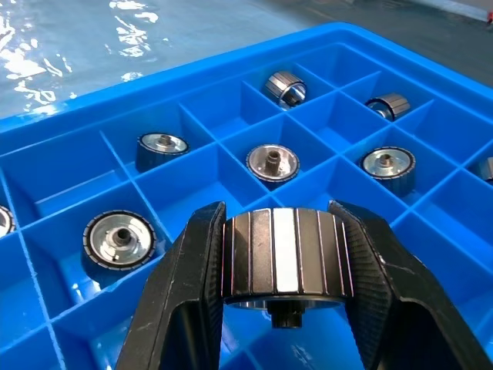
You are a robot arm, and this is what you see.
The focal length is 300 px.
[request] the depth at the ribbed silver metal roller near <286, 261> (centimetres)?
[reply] Approximately 7.3 cm.
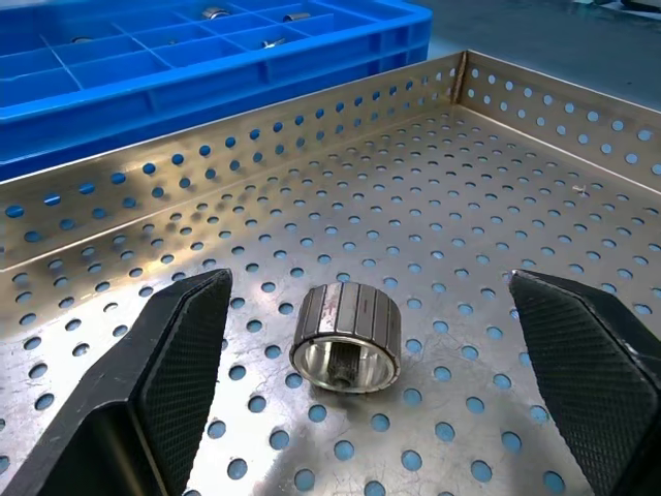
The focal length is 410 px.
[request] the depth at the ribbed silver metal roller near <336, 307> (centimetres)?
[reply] Approximately 12.7 cm.
